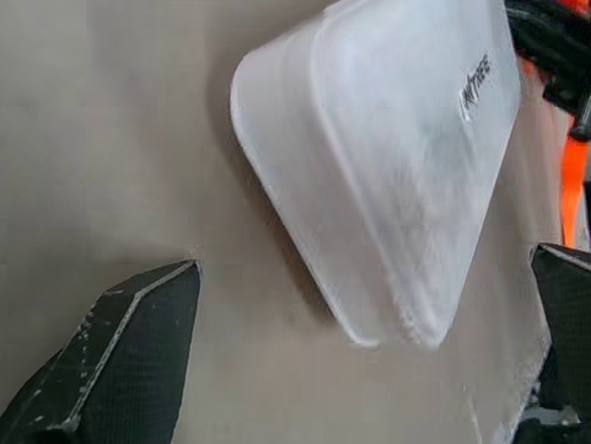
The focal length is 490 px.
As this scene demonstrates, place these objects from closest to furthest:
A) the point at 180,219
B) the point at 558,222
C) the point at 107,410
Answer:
1. the point at 107,410
2. the point at 180,219
3. the point at 558,222

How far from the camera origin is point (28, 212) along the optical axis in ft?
0.268

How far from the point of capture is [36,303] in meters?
0.081

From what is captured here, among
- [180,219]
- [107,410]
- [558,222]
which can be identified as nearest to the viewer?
[107,410]

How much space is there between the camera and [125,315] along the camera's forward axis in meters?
0.070

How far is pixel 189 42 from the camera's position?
0.360 ft

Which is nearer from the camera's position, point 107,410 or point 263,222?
point 107,410

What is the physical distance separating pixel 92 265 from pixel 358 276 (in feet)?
0.192

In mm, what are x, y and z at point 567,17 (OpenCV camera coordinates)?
(140, -105, 245)

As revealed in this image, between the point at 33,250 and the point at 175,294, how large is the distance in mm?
24

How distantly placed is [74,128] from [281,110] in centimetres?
4.0

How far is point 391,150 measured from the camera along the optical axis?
11.1cm

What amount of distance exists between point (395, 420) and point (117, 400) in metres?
0.124

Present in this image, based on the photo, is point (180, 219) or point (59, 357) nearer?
point (59, 357)

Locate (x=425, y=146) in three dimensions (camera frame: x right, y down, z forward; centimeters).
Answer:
(3.4, -2.0, 12.7)

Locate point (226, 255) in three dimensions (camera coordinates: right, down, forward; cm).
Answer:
(-1.5, 0.8, 11.1)

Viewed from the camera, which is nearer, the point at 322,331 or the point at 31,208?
the point at 31,208

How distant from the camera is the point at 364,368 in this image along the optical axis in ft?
0.497

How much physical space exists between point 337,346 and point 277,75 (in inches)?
3.10

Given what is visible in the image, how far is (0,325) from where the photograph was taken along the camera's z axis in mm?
76

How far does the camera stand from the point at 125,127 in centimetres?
9.6

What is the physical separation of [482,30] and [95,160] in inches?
6.16

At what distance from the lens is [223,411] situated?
10.4 cm
